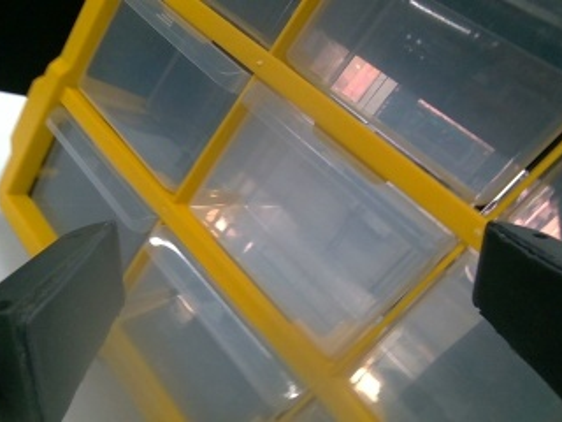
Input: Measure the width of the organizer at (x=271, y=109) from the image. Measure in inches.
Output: 3.1 inches
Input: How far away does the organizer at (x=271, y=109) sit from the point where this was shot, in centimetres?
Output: 18.5 centimetres
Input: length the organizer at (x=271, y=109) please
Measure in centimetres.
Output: 11.2 centimetres
